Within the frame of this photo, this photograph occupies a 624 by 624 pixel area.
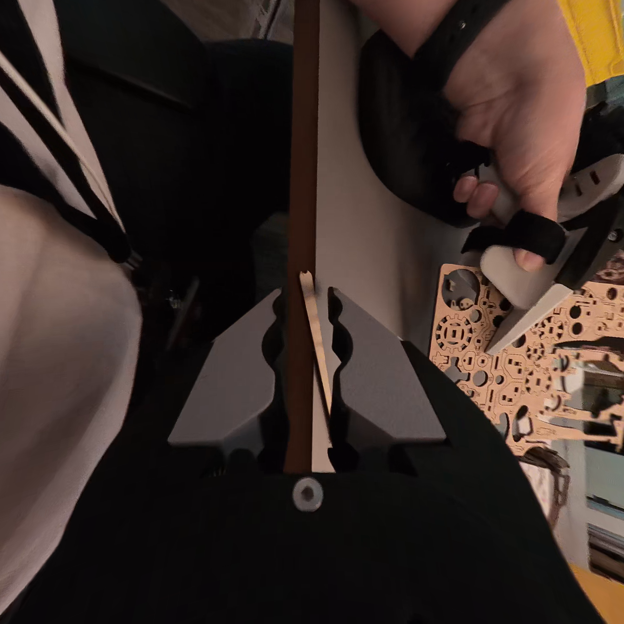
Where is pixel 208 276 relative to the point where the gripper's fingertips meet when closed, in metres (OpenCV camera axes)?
(-0.099, -0.022, 0.103)

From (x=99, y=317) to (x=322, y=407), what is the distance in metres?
0.12

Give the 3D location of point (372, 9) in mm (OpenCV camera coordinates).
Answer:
(38, -191, 165)

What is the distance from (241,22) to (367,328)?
1.16 metres

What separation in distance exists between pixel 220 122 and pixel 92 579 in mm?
302

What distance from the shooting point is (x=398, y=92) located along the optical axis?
0.18m

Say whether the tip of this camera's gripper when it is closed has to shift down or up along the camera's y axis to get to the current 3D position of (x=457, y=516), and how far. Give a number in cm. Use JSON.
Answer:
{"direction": "down", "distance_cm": 5.0}

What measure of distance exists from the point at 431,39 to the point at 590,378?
73.2 cm

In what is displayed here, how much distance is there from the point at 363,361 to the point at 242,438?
43 mm

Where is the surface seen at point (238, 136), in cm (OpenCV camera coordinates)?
(-7.1, -17.0, 25.4)

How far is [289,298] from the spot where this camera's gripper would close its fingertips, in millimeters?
22

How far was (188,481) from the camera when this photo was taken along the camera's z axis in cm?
5.6

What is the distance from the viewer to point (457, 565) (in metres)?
0.04

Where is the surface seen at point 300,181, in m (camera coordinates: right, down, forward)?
(-0.008, -0.087, 0.175)

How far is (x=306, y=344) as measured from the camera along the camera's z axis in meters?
0.16

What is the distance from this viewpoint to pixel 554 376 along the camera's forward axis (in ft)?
0.69

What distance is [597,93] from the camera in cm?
239.1

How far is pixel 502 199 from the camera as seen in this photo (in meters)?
0.19

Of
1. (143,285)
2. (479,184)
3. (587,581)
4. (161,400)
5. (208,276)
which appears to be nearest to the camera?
(161,400)

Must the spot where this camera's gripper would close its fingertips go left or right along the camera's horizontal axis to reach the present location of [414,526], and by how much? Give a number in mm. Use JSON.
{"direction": "right", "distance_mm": 20}

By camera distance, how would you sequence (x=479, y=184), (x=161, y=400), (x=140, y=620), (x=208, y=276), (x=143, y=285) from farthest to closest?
1. (x=208, y=276)
2. (x=479, y=184)
3. (x=143, y=285)
4. (x=161, y=400)
5. (x=140, y=620)

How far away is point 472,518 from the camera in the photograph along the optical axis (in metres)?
0.05

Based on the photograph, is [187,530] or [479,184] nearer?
[187,530]

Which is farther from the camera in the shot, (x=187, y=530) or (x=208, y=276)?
(x=208, y=276)

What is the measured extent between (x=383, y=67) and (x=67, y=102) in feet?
0.60

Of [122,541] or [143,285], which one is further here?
[143,285]

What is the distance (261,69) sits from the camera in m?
0.27
